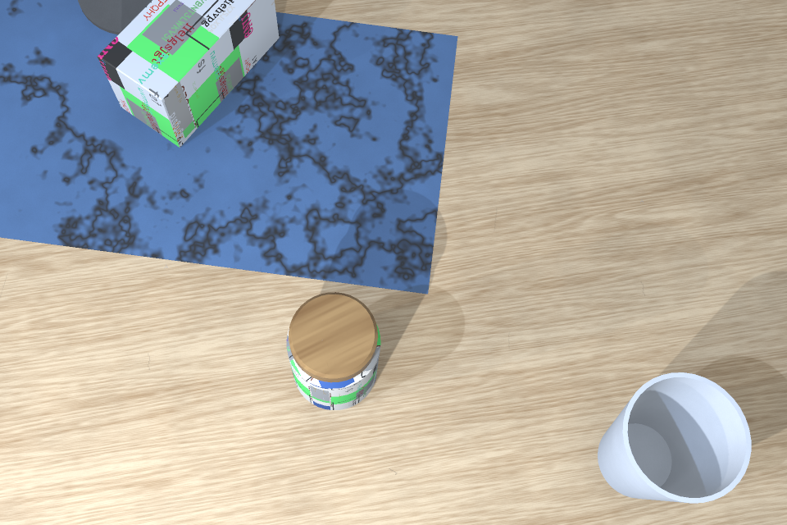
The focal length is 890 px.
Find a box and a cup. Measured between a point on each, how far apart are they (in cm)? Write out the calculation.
Box: pixel (186, 59), depth ≈ 63.9 cm
Cup: pixel (676, 442), depth ≈ 61.9 cm
Difference across the image ≈ 43.8 cm
Depth difference = 63.9 − 61.9 = 2.0 cm
Distance = √(difference across the image² + depth difference²) = √(43.8² + 2.0²) = 43.8 cm
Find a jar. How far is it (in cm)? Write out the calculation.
Position in the image: (334, 350)
Edge pixels: (287, 351), (379, 351)
Span in the image = 379 − 287 = 92 px
True span ≈ 5.6 cm
Depth = focal length × true span ÷ span in the image = 890 × 5.6 ÷ 92 = 54.2 cm
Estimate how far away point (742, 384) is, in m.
0.65
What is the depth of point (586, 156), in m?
0.71
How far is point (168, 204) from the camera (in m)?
0.68
